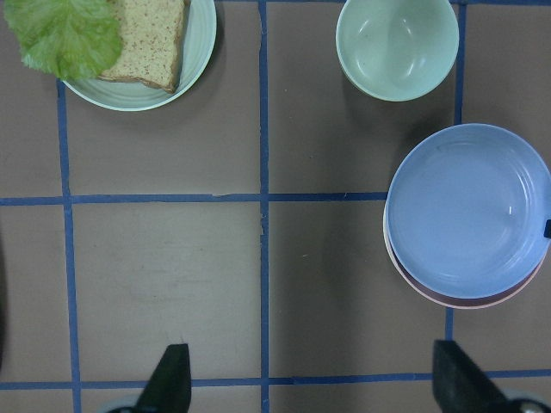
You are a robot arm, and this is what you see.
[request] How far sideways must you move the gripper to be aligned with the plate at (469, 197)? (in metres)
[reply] Best guess: 0.226 m to the right.
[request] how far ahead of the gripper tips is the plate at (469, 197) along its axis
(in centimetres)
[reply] Roughly 35.0 cm ahead of the tips.
